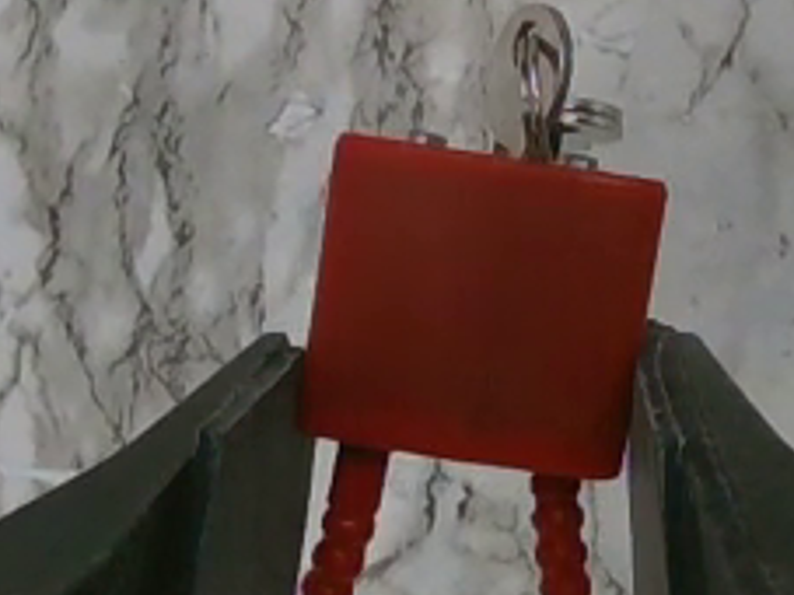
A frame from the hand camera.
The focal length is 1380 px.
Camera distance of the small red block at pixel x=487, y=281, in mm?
133 mm
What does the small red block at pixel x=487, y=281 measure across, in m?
0.032 m
